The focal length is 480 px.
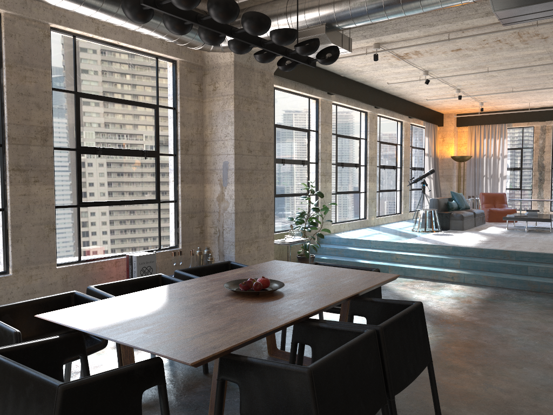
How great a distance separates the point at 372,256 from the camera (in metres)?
8.42

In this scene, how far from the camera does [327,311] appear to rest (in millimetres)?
4294

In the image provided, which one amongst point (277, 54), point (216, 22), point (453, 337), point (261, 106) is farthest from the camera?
point (261, 106)

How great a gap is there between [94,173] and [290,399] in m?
4.20

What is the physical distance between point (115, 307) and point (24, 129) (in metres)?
2.72

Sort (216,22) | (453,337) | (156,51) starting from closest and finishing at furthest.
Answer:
(216,22) < (453,337) < (156,51)

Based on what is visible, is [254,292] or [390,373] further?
[254,292]

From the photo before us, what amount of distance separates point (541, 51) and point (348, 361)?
7578 millimetres

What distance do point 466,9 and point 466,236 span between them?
523 centimetres

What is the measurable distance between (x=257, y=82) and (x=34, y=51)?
2.99 meters

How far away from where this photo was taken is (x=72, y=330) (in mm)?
3436

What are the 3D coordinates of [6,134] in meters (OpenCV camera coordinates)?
(-2.61, -0.71, 4.64)

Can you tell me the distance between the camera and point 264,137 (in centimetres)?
703

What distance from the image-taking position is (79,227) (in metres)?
5.36

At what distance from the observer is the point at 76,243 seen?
5349 millimetres

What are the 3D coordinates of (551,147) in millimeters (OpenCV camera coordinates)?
(8017, -1754, 13954)

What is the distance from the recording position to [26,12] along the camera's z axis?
4692mm

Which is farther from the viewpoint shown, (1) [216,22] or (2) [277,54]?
(2) [277,54]

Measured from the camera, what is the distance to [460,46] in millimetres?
7556

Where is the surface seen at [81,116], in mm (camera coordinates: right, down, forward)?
(-2179, -1009, 5344)

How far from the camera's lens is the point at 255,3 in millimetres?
6102

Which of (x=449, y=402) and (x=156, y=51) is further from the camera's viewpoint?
(x=156, y=51)

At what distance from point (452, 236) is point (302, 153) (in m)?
3.31
